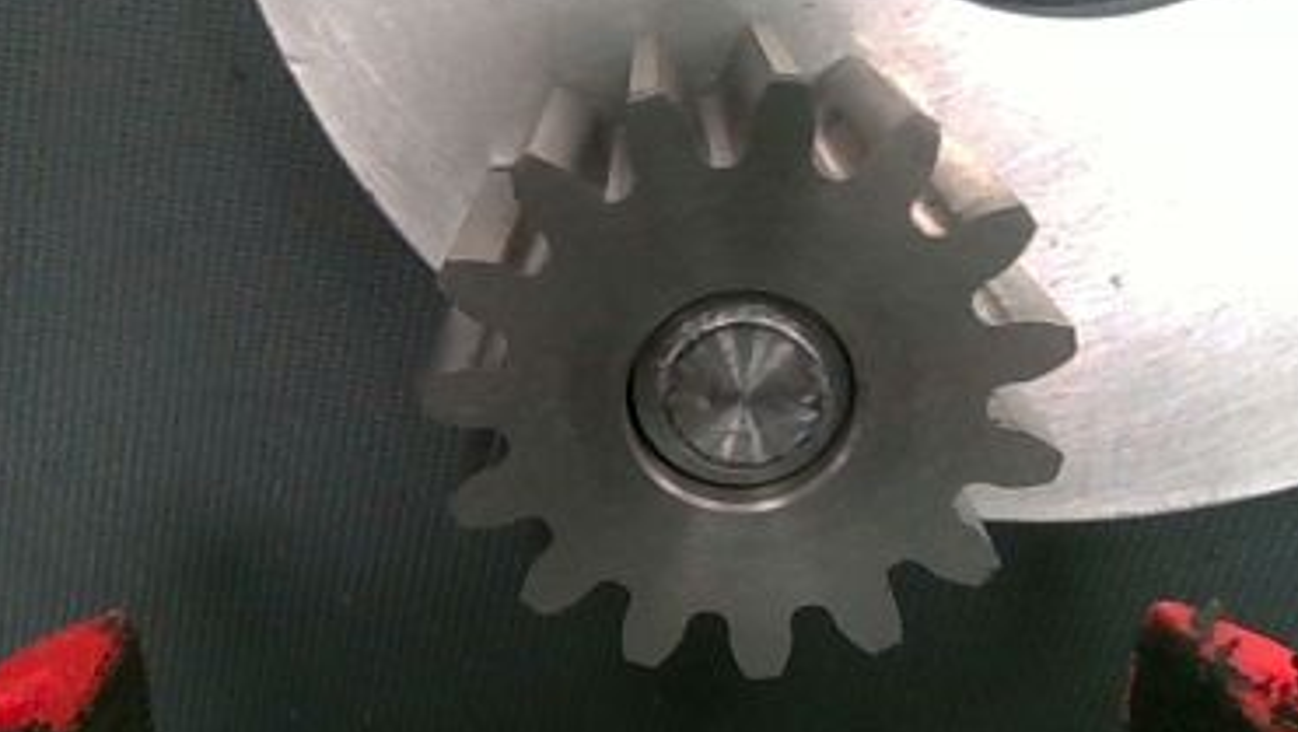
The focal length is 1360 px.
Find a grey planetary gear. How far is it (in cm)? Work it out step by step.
Location: (743, 320)
Edge pixels: (563, 607), (930, 124)
Size in the image = sqrt((930 - 563)^2 + (607 - 124)^2) = 607 px
Actual size: about 3.9 cm
Distance = focal length * actual size / size in the image = 1360 * 3.9 / 607 = 8.7 cm
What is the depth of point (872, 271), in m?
0.08
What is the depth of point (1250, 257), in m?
0.11
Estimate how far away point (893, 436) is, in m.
0.09
